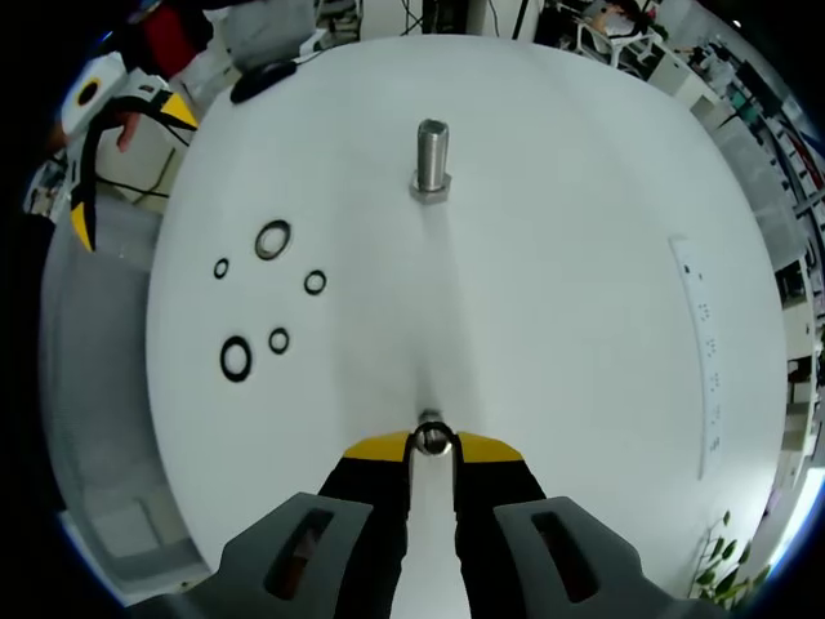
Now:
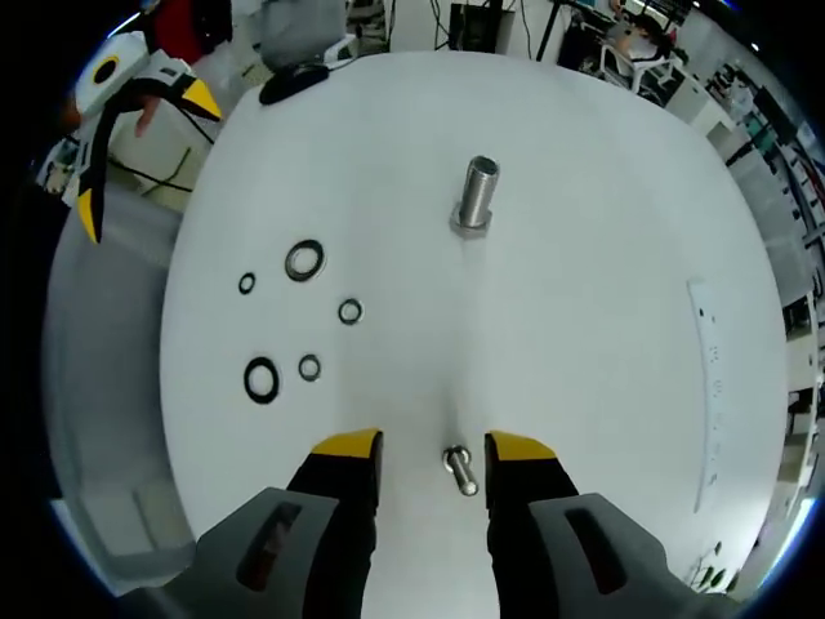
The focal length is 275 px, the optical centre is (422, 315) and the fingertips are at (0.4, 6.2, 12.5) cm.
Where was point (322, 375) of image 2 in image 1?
[291, 347]
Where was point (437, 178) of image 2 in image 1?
[398, 151]
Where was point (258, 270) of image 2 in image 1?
[231, 254]
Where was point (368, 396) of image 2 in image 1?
[337, 365]
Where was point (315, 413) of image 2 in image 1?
[287, 386]
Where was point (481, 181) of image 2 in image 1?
[431, 142]
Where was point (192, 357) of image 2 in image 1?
[174, 346]
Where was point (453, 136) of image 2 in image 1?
[415, 112]
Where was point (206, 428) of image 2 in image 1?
[190, 414]
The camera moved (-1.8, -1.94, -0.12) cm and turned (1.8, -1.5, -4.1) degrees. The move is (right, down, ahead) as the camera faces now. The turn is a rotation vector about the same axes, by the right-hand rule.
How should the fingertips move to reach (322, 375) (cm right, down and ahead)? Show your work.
In image 1: (291, 347)
Lens distortion: too large to triangulate
Estimated depth: about 17.4 cm
Right of the camera: about -6.8 cm
Down from the camera: about 4.1 cm
Offset = (right, down, depth) - fingertips = (-6.8, 4.1, 17.4) - (0.4, 6.2, 12.5) = (-7.2, -2.1, 4.9) cm
Between the fingers? no
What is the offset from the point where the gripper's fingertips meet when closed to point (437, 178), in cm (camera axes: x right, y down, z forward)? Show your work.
In image 1: (398, 151)
Lens distortion: too large to triangulate
Estimated depth: about 21.3 cm
Right of the camera: about 1.3 cm
Down from the camera: about -11.7 cm
Offset = (right, down, depth) - fingertips = (1.3, -11.7, 21.3) - (0.4, 6.2, 12.5) = (0.9, -17.9, 8.8) cm
Between the fingers? no
